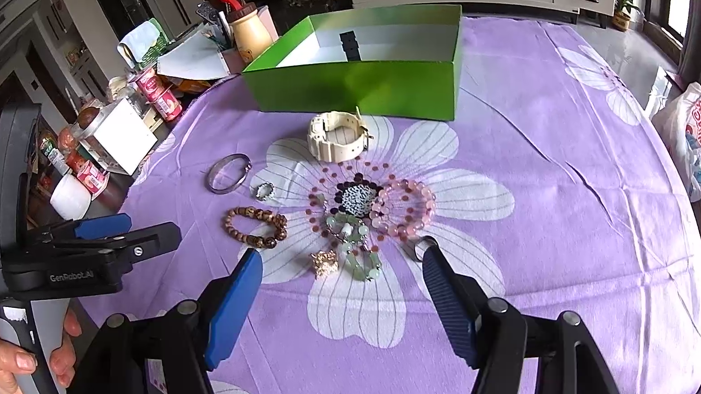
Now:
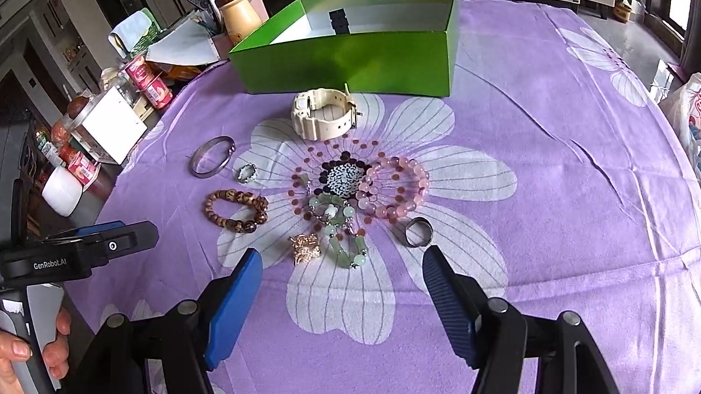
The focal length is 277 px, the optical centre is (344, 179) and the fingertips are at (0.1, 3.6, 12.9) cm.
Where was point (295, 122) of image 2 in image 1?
[310, 144]
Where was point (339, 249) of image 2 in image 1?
[355, 264]
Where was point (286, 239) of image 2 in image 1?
[307, 255]
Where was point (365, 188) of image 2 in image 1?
[378, 208]
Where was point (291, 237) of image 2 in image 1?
[312, 253]
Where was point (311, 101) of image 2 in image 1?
[325, 124]
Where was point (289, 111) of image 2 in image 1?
[304, 133]
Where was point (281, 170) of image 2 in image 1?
[297, 189]
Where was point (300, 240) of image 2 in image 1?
[320, 256]
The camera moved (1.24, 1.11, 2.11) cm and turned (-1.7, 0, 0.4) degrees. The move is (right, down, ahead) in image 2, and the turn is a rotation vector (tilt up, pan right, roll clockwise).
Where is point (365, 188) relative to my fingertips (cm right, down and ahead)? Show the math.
Same point in image 1: (378, 208)
Lens distortion: small
Without the rotation = (378, 208) rotated by (1.7, 0, -0.4) degrees = (378, 199)
Parallax in x = 378 − 365 = 13 px
Pixels from centre = 378 − 344 = 34 px
Depth = (focal length × move right − pixels from centre × move ahead) ÷ parallax = (277 × 1.24 − 34 × 2.11) ÷ 13 = (343.48 − 71.74) ÷ 13 = 271.74 ÷ 13 = 20.9 cm
Right of the camera = (x − centre x) × depth ÷ focal length = (365 − 344) × 20.9 ÷ 277 = 1.6 cm
Down from the camera = (y − centre y) × depth ÷ focal length = (188 − 179) × 20.9 ÷ 277 = 0.7 cm
Offset = (right, down, depth) − fingertips = (1.6, 0.7, 20.9) − (0.1, 3.6, 12.9) = (1.5, -2.9, 8.0) cm
Would the fingertips close on that exact spot? no
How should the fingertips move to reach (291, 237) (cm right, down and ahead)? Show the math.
Same point in image 1: (312, 253)
Lens distortion: small
Without the rotation = (312, 253) rotated by (1.7, 0, -0.4) degrees = (313, 244)
Parallax in x = 313 − 291 = 22 px
Pixels from centre = 313 − 344 = -31 px
Depth = (focal length × move right − pixels from centre × move ahead) ÷ parallax = (277 × 1.24 − (-31) × 2.11) ÷ 22 = (343.48 − (-65.41)) ÷ 22 = 408.89 ÷ 22 = 18.6 cm
Right of the camera = (x − centre x) × depth ÷ focal length = (291 − 344) × 18.6 ÷ 277 = -3.6 cm
Down from the camera = (y − centre y) × depth ÷ focal length = (237 − 179) × 18.6 ÷ 277 = 3.9 cm
Offset = (right, down, depth) − fingertips = (-3.6, 3.9, 18.6) − (0.1, 3.6, 12.9) = (-3.7, 0.3, 5.7) cm
Would the fingertips close on that exact spot? no
